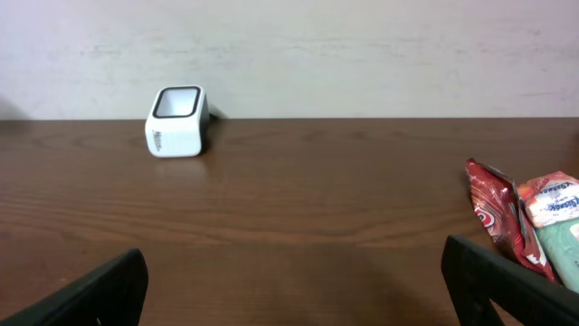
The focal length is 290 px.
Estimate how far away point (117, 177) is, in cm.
43.9
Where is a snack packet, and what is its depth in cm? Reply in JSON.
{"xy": [499, 212], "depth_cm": 33.0}
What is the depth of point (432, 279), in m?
0.278
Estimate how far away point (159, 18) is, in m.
0.522
